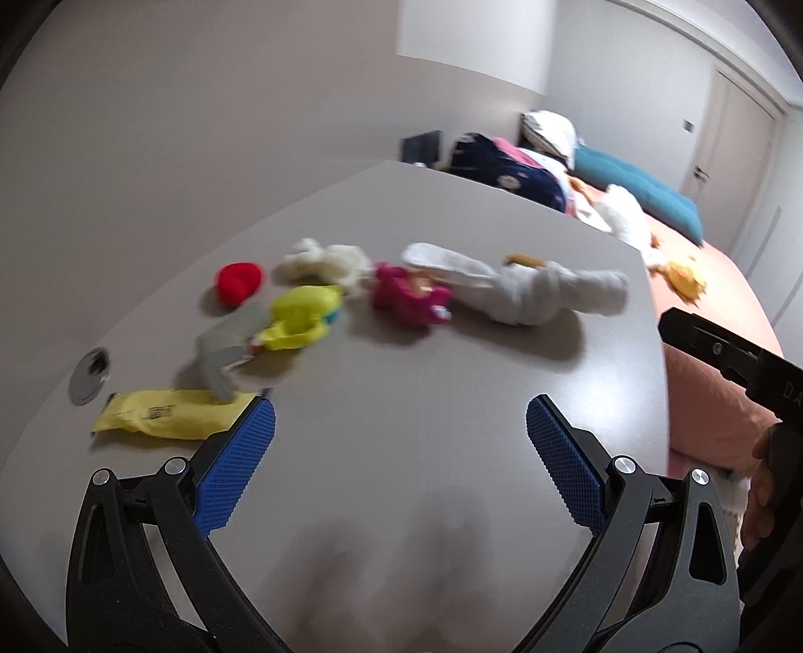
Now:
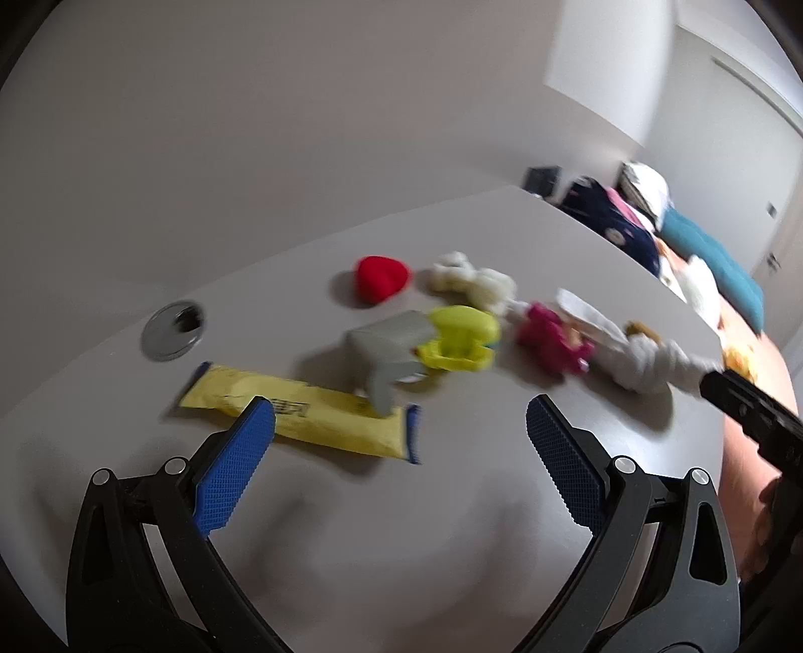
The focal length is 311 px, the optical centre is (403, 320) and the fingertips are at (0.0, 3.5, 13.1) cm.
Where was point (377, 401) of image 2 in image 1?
[214, 389]
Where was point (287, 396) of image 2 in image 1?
[160, 403]
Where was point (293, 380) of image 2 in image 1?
[168, 389]
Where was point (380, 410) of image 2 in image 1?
[222, 396]
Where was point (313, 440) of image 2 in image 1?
[185, 436]
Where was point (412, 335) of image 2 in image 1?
[248, 324]
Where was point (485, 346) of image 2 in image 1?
[323, 317]
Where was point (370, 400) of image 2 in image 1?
[210, 388]
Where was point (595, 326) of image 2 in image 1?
[447, 269]
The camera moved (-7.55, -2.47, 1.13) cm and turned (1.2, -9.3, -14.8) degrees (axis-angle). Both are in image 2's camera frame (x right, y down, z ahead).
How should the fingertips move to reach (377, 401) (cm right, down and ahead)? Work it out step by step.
In image 1: (214, 389)
Lens distortion: too large to triangulate
Depth by eye ≈ 15.6 cm
Right of the camera = (x - centre x) · depth / focal length = (377 - 403) · 15.6 / 311 = -1.3 cm
Down from the camera = (y - centre y) · depth / focal length = (401 - 320) · 15.6 / 311 = 4.1 cm
Offset = (right, down, depth) - fingertips = (-1.3, 4.1, 15.6) - (0.0, 3.5, 13.1) = (-1.3, 0.6, 2.5) cm
Between the fingers? no
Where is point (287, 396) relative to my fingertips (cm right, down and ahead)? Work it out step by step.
In image 1: (160, 403)
Lens distortion: too large to triangulate
Depth by eye ≈ 15.9 cm
Right of the camera ≈ -6.4 cm
Down from the camera ≈ 4.2 cm
Offset = (right, down, depth) - fingertips = (-6.4, 4.2, 15.9) - (0.0, 3.5, 13.1) = (-6.4, 0.7, 2.8) cm
Between the fingers? no
